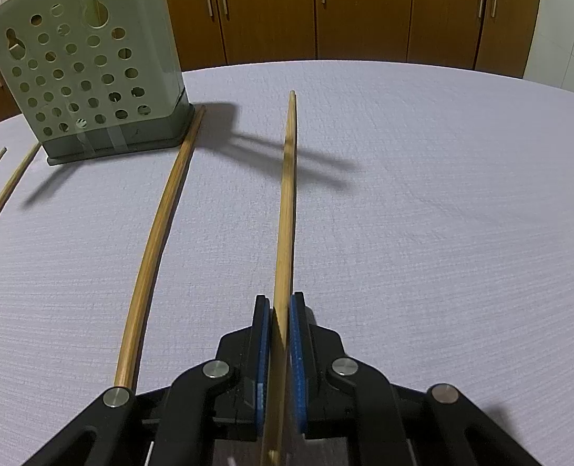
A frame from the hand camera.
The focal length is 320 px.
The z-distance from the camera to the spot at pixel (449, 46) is 118 centimeters.
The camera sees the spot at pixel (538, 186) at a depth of 18 centimeters.
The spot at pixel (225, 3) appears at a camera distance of 102 centimeters.
